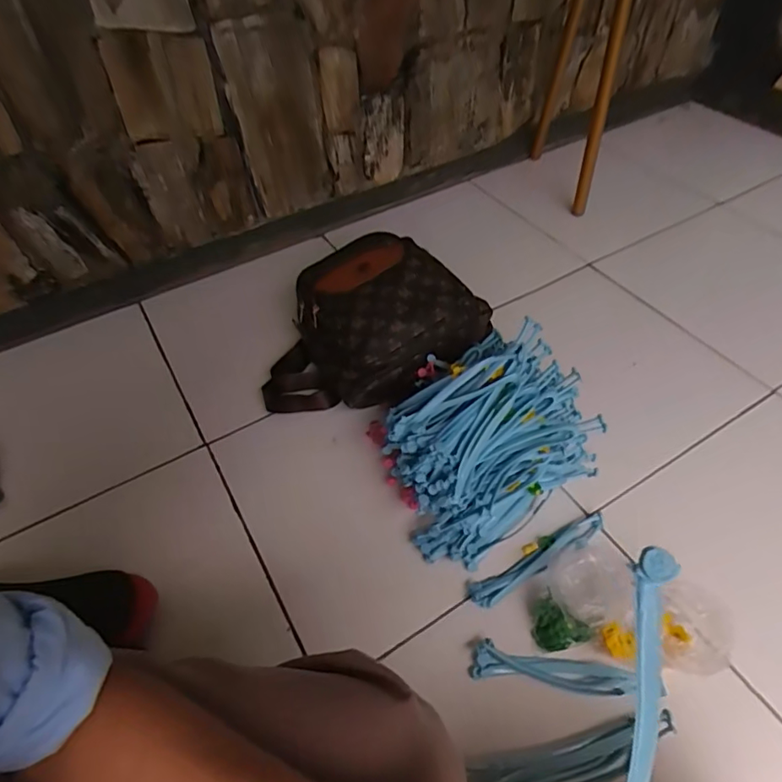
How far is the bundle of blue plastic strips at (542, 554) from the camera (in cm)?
65.4
